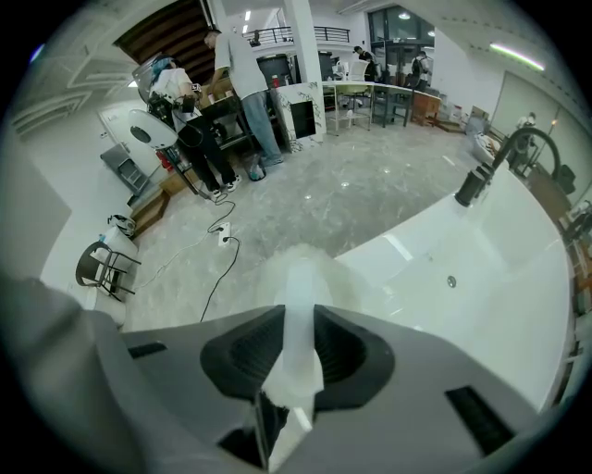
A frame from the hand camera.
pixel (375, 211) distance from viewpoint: 0.946 m
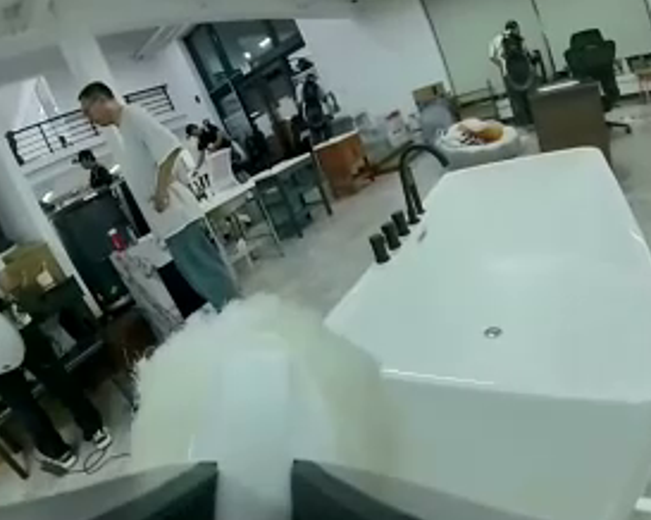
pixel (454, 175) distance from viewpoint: 1.779 m
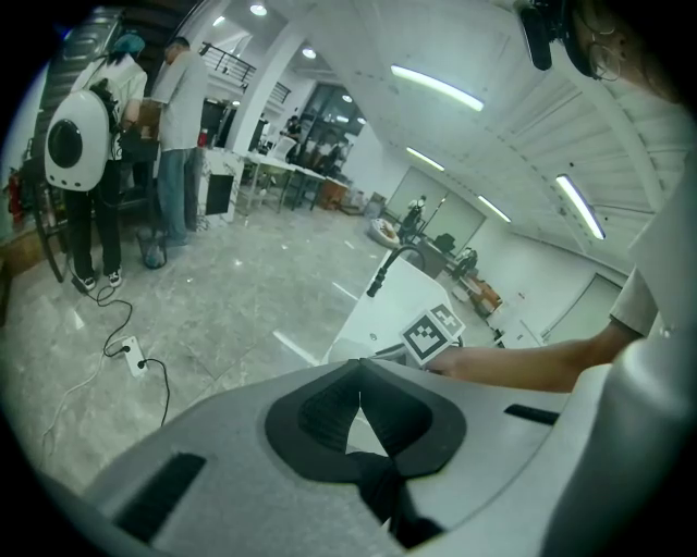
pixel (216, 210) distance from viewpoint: 1.360 m
